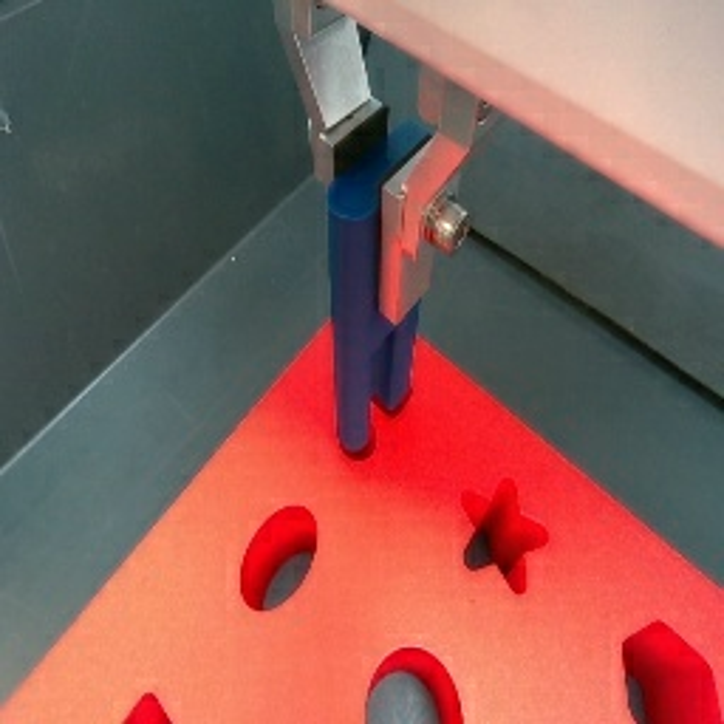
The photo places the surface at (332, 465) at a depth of 0.202m.
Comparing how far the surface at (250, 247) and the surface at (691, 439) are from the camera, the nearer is the surface at (691, 439).
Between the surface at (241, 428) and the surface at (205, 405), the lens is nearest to the surface at (241, 428).
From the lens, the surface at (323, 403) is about 0.217m away.
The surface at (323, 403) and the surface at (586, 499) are 0.124m apart.
